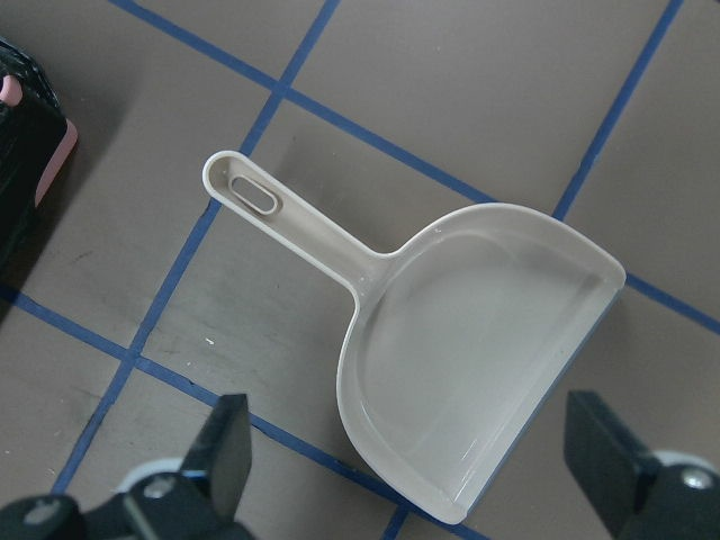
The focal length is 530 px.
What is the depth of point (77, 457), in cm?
40.0
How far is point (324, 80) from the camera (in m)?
0.41
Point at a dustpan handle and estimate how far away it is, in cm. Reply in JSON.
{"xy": [290, 219], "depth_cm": 34.7}
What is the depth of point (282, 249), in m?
0.41
